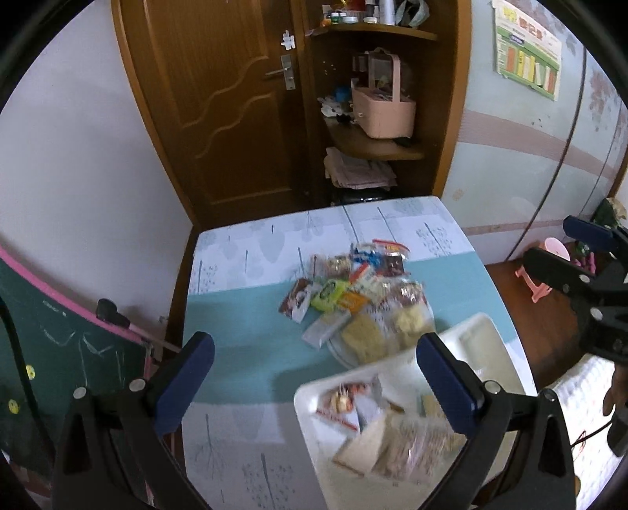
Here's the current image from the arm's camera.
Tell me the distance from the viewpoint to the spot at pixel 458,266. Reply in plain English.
Somewhere near 18.1 inches.
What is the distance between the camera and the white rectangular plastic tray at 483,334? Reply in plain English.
Close to 12.3 inches.
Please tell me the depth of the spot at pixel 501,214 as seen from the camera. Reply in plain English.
34.0 inches or so.
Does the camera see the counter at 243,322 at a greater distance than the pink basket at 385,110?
No.
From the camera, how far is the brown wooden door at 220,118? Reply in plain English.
Looks like 39.9 inches.
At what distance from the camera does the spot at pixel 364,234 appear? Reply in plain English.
Close to 21.2 inches.
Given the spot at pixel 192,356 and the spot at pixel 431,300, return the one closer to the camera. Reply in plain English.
The spot at pixel 192,356 is nearer.
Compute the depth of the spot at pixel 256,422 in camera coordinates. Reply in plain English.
About 12.7 inches.
